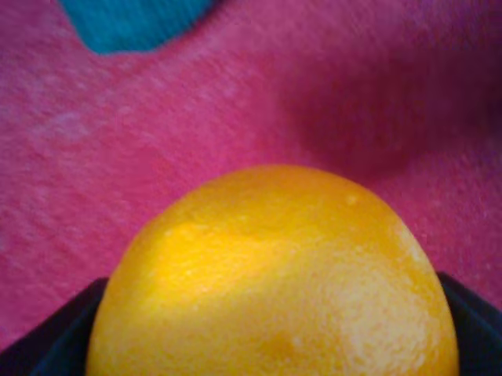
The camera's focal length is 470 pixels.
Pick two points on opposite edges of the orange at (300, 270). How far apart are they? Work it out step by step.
Physical span ≈ 6.3 cm
Edge pixels: (115, 270), (434, 270)
Apparent span = 434 − 115 = 319 px
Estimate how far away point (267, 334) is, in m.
0.07
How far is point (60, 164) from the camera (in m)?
0.22
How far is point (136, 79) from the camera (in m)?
0.21
